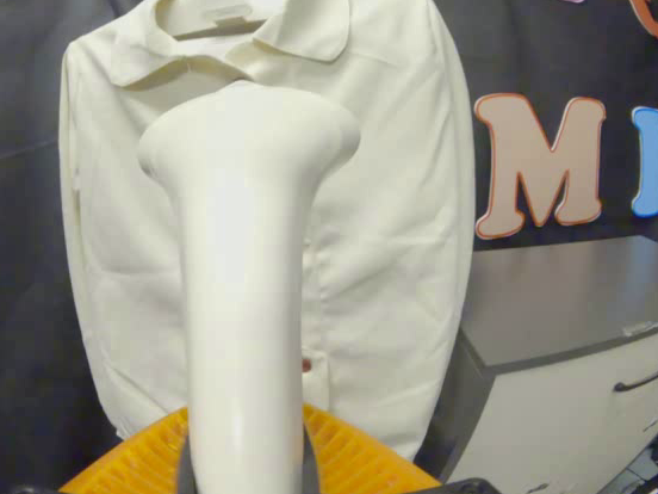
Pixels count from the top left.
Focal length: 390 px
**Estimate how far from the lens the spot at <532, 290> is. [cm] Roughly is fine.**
46

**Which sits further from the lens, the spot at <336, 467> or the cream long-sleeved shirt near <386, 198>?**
cream long-sleeved shirt near <386, 198>

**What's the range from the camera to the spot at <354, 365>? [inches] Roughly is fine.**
14

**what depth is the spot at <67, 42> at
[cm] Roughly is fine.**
47

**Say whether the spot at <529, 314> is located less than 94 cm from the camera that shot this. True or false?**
True

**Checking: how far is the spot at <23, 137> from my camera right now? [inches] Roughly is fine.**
16

